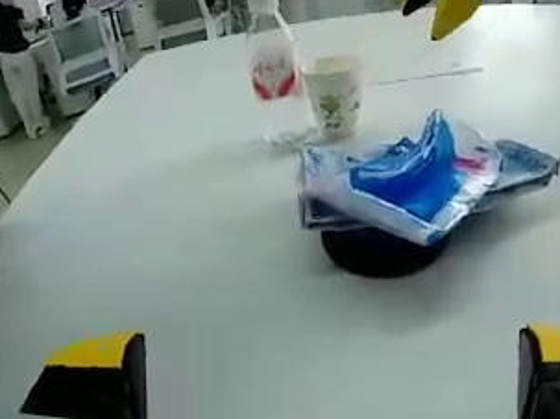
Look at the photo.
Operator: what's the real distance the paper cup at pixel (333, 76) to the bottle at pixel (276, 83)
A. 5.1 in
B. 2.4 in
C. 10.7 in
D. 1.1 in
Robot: B. 2.4 in
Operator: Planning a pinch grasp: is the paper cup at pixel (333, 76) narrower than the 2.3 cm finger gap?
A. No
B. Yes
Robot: A. No
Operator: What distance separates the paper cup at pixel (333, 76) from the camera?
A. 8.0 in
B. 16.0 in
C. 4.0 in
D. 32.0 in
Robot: B. 16.0 in
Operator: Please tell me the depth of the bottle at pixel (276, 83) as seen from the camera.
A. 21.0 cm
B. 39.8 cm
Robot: B. 39.8 cm
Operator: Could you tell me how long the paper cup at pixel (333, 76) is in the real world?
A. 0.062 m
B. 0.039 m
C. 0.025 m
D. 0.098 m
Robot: D. 0.098 m
